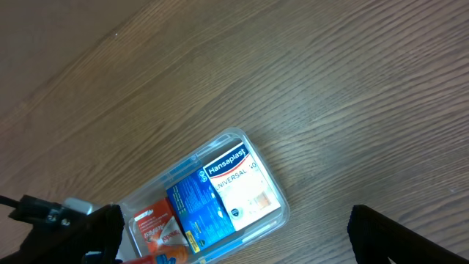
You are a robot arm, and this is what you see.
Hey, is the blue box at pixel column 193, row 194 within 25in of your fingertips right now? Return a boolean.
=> true
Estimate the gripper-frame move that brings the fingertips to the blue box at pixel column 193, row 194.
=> 2.5in to the left, 7.0in down and 9.1in forward
